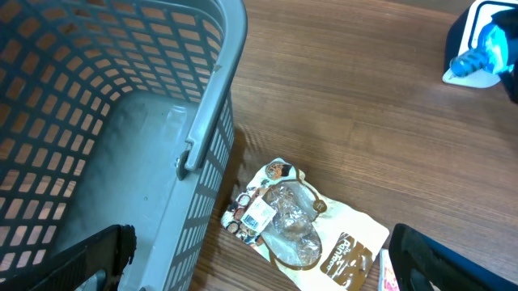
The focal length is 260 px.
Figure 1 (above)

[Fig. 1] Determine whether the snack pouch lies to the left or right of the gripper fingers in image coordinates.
right
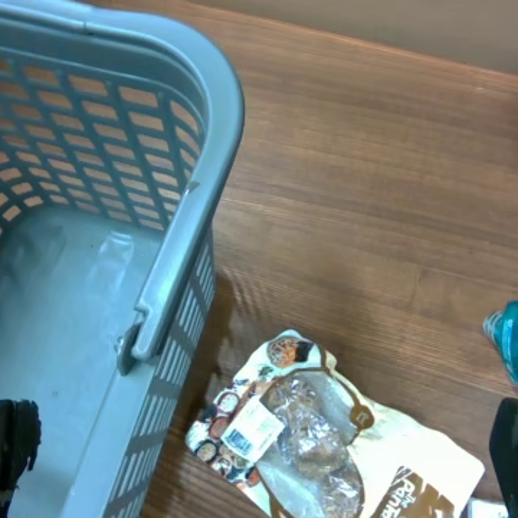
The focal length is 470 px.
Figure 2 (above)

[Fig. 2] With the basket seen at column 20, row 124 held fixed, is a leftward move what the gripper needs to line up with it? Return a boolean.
true
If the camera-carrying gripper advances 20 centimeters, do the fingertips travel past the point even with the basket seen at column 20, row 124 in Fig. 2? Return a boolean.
false
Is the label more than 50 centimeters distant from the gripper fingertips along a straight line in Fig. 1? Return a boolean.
false
